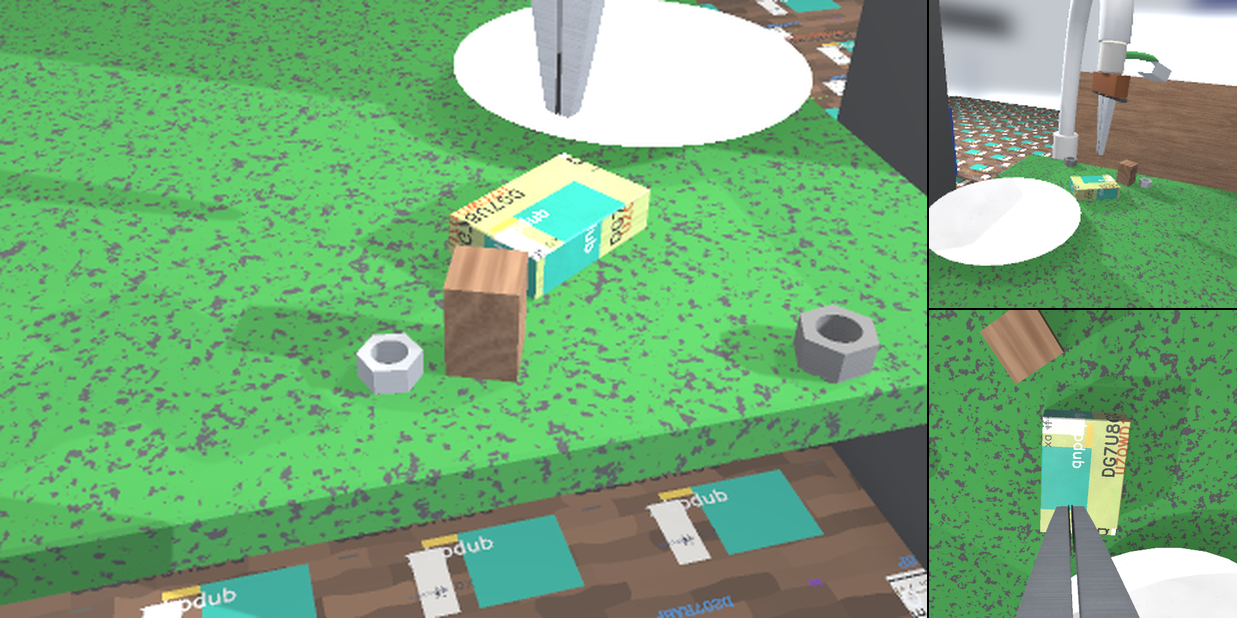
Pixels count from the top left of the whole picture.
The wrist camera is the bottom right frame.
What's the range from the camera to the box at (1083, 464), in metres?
0.228 m
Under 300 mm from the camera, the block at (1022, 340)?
yep
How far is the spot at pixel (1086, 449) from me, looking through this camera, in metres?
0.224 m
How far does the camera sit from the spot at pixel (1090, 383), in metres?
0.232 m
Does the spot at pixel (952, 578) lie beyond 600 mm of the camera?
nope
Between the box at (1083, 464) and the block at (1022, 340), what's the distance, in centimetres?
9.4 cm
